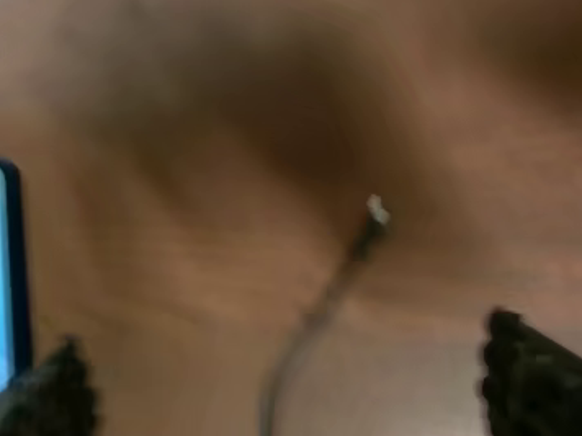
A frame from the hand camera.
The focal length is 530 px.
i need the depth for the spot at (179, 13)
Approximately 392 mm
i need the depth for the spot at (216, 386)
Approximately 331 mm
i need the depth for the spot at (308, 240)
Approximately 306 mm
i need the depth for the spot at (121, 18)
Approximately 432 mm
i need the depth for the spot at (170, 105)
Approximately 384 mm
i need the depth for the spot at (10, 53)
Approximately 533 mm
